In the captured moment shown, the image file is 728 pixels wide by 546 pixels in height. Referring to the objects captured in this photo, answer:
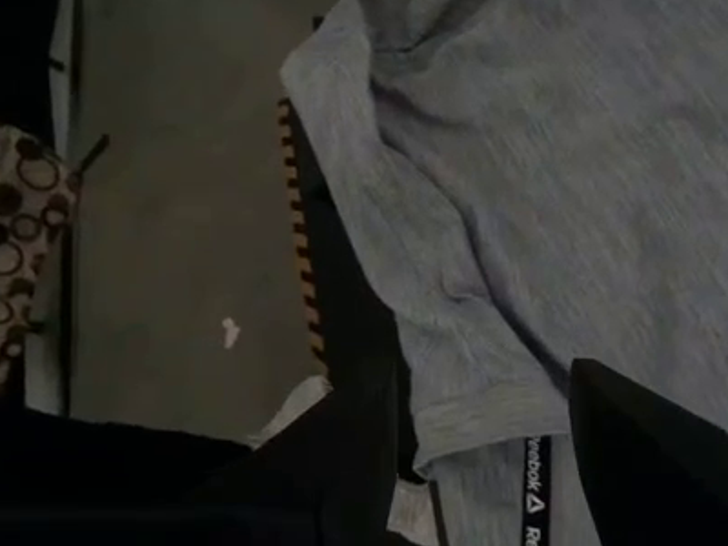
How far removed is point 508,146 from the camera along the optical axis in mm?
236

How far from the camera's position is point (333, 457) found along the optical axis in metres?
0.069

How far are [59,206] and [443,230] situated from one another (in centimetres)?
213.8

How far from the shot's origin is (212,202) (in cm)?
166.9

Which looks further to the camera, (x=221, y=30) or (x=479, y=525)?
(x=221, y=30)

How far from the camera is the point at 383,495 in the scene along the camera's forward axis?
0.093 m

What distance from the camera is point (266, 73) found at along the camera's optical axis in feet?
5.348

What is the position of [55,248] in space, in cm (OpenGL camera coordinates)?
(-103.8, 8.2, -212.7)

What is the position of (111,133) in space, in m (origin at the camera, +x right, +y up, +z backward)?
(-0.832, 0.464, -2.074)

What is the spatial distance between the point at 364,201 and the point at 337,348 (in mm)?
1080

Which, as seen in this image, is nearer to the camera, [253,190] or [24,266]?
[253,190]

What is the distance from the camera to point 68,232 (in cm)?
212.6

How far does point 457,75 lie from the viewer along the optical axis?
0.258 meters

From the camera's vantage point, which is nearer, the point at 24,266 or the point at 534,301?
the point at 534,301

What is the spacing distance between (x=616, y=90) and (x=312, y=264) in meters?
1.194

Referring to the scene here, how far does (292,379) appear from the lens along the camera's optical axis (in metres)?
1.363

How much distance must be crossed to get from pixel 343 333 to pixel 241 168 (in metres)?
0.595
